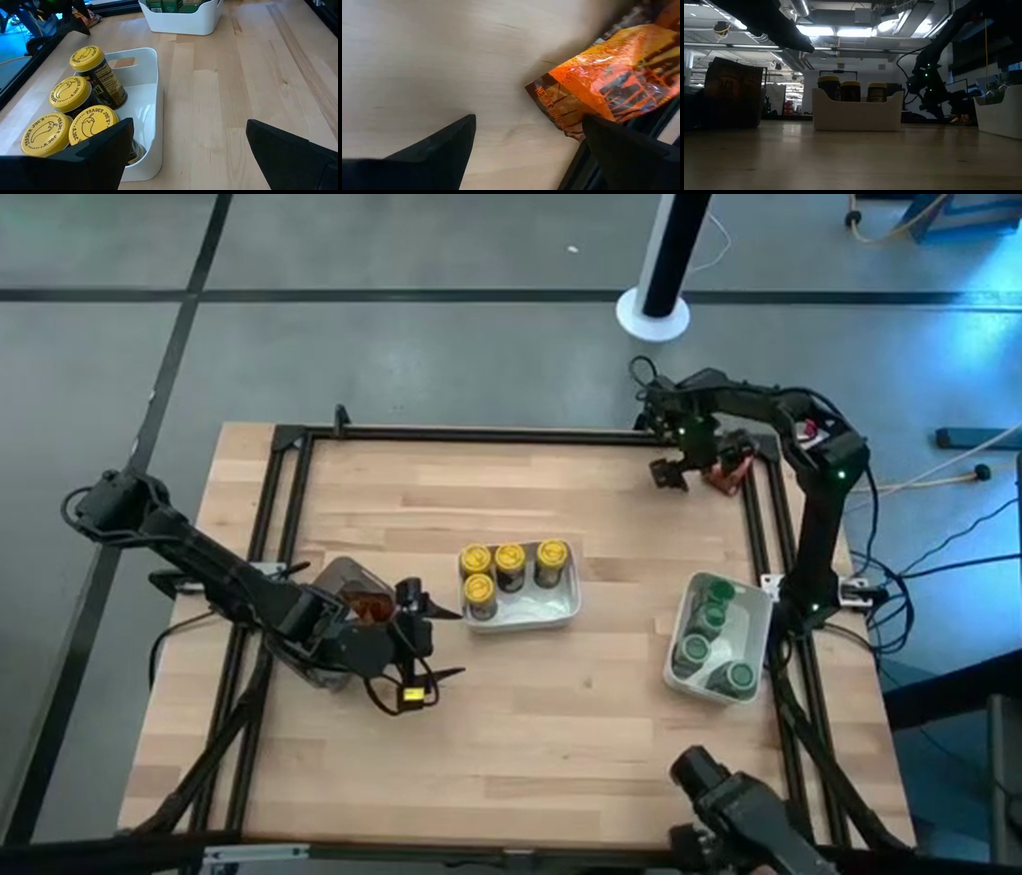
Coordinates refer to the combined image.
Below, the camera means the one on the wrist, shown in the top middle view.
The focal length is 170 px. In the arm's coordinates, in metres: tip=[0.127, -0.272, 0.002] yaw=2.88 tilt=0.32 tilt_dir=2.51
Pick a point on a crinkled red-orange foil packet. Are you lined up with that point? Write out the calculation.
Crinkled red-orange foil packet: at (616, 84)
Spot straight below the gripper: (519, 112)
Offset right in the image ≈ 0.050 m
Offset up in the image ≈ 0.027 m
Image right, in the arm's axes = (cos(yaw), sin(yaw)) = (cos(2.88), sin(2.88)) = (-0.966, 0.259)
Image up, in the arm's axes = (-sin(yaw), cos(yaw)) = (-0.259, -0.966)
Move = offset right · image right + offset up · image up = 0.050 · (-0.966, 0.259) + 0.027 · (-0.259, -0.966) = (-0.055, -0.013) m
Target = tip + move = (0.127, -0.272) + (-0.055, -0.013) = (0.072, -0.285) m
Distance to move = √((-0.055)² + (-0.013)²) = 0.057 m
Lined up (within 0.02 m)? 0.057 ≥ 0.02, so no
